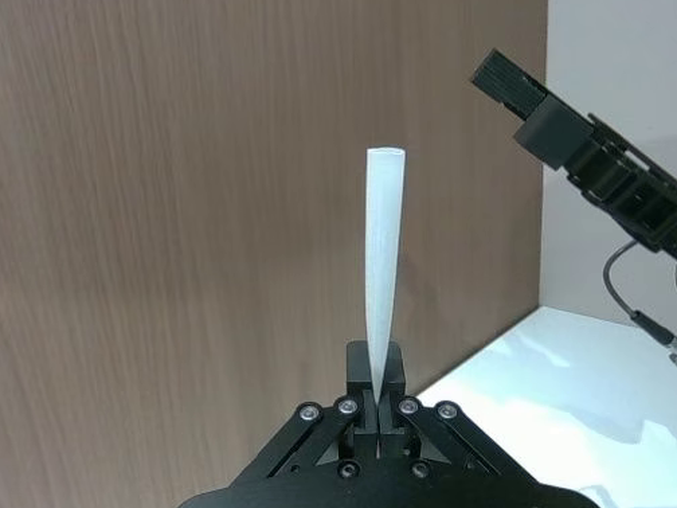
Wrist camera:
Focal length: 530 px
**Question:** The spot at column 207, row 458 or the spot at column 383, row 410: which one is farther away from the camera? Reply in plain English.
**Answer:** Of the two, the spot at column 207, row 458 and the spot at column 383, row 410, the farther is the spot at column 207, row 458.

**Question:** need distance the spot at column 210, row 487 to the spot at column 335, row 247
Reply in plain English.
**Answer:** The vector from the spot at column 210, row 487 to the spot at column 335, row 247 has a length of 0.215 m.

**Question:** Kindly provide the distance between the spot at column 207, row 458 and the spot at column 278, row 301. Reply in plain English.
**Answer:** A straight line from the spot at column 207, row 458 to the spot at column 278, row 301 would be 0.131 m long.

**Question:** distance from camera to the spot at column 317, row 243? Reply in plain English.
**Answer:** From the lens, the spot at column 317, row 243 is about 0.442 m away.

